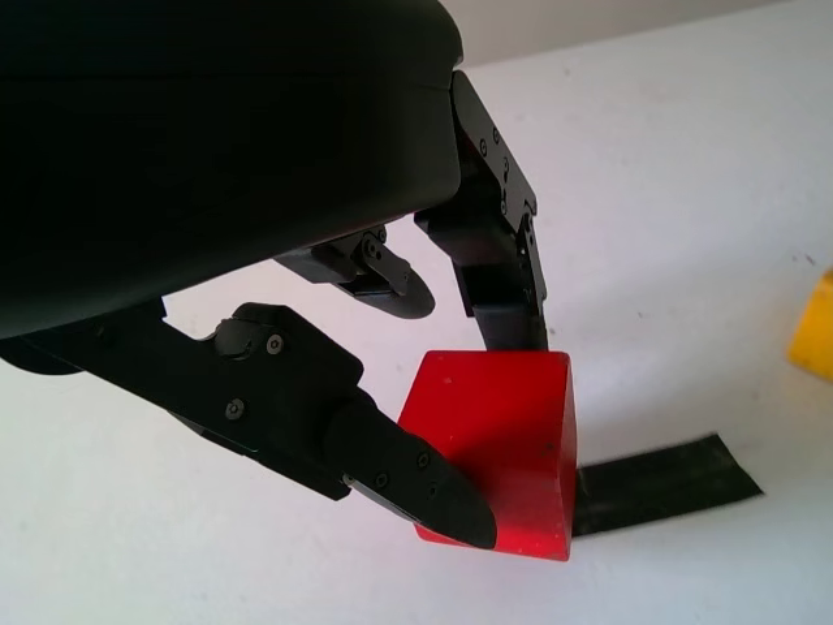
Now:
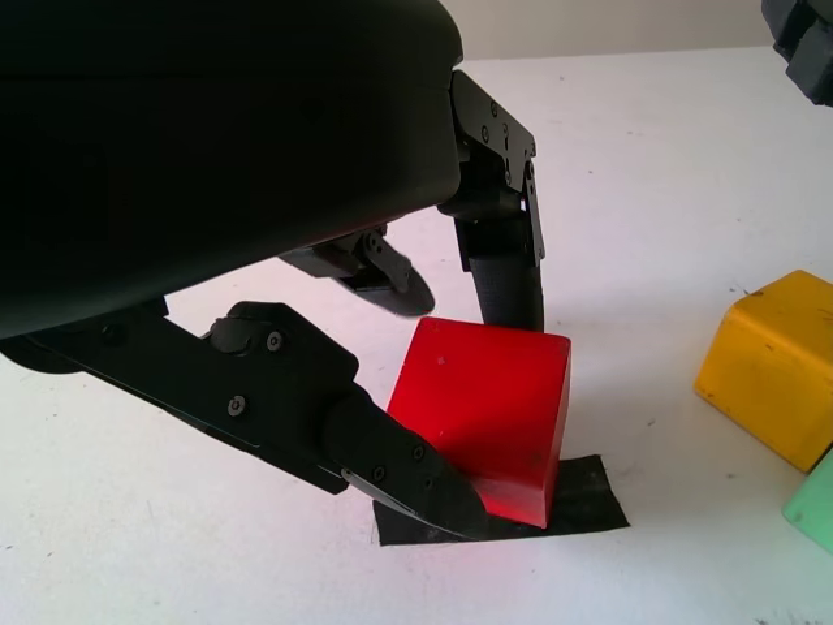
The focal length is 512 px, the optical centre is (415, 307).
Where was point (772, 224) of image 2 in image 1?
[820, 183]
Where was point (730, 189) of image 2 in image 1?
[770, 154]
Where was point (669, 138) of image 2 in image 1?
[697, 112]
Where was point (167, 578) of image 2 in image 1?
[352, 603]
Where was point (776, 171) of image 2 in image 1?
[811, 128]
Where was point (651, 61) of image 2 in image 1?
[659, 36]
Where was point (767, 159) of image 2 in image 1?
[799, 118]
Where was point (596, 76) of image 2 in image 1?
[609, 59]
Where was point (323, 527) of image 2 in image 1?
hidden
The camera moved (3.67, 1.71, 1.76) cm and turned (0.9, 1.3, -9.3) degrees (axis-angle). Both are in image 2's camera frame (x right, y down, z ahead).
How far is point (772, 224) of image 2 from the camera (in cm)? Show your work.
Same point in image 1: (820, 183)
Lens distortion: small
With the camera's turn undone = (820, 183) rotated by (-0.9, -1.3, 9.3) degrees = (814, 258)
Parallax in x = 814 − 772 = 42 px
Pixels from centre = 814 − 415 = 399 px
Depth = (focal length × move right − pixels from centre × move ahead) ÷ parallax = (512 × 3.67 − 399 × 1.76) ÷ 42 = (1879.04 − 702.24) ÷ 42 = 1176.8 ÷ 42 = 28.0 cm
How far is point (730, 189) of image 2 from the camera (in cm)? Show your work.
Same point in image 1: (770, 154)
Lens distortion: small
With the camera's turn undone = (770, 154) rotated by (-0.9, -1.3, 9.3) degrees = (771, 222)
Parallax in x = 771 − 730 = 41 px
Pixels from centre = 771 − 415 = 356 px
Depth = (focal length × move right − pixels from centre × move ahead) ÷ parallax = (512 × 3.67 − 356 × 1.76) ÷ 41 = (1879.04 − 626.56) ÷ 41 = 1252.48 ÷ 41 = 30.5 cm
